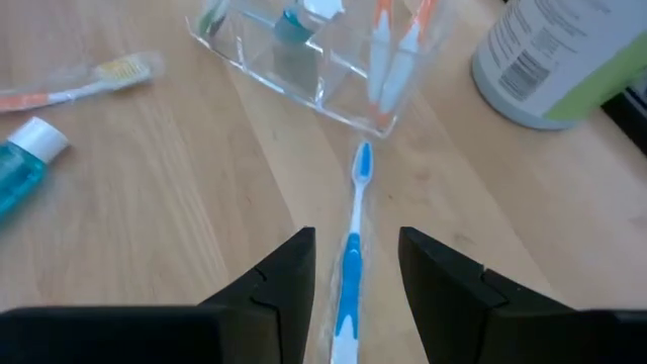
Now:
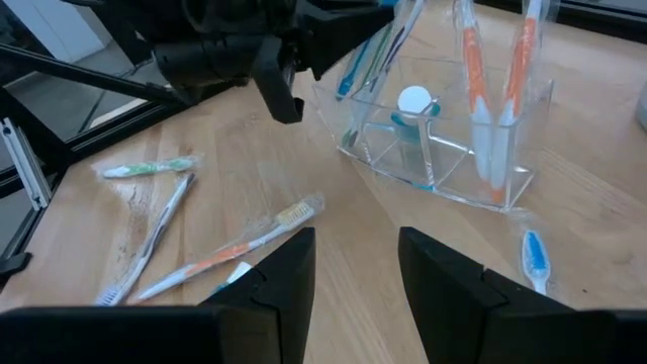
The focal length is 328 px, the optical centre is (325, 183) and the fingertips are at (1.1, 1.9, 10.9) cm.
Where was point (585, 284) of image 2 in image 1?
[391, 191]
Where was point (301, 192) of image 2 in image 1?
[136, 46]
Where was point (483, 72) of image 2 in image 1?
out of view
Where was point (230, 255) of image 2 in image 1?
[18, 105]
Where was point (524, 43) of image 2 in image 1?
out of view
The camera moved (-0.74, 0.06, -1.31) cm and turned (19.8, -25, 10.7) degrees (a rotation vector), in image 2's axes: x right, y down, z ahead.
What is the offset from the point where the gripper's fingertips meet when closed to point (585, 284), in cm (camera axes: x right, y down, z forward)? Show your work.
In image 1: (391, 191)
Lens distortion: small, but the shift is too small to rely on once the turn is undone
Estimated depth ≈ 18.6 cm
Right of the camera ≈ 15.0 cm
Down from the camera ≈ 5.8 cm
From the fingertips = (right, down, depth) - fingertips = (15.0, 5.8, 18.6) - (1.1, 1.9, 10.9) = (13.9, 3.9, 7.7) cm
Would the fingertips close on that exact spot? no
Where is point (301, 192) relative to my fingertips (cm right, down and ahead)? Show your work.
In image 1: (136, 46)
Lens distortion: small
Without the rotation = (136, 46) rotated by (-19.8, 25, -10.7) degrees = (295, 195)
Parallax in x = 295 - 301 = -6 px, too small to triangulate
Estimated depth ≈ 32.0 cm
Right of the camera = (x - centre x) * depth / focal length = (301 - 325) * 32.0 / 328 = -2.3 cm
Down from the camera = (y - centre y) * depth / focal length = (192 - 183) * 32.0 / 328 = 0.9 cm
From the fingertips = (right, down, depth) - fingertips = (-2.3, 0.9, 32.0) - (1.1, 1.9, 10.9) = (-3.4, -1.0, 21.1) cm
Would the fingertips close on that exact spot? no
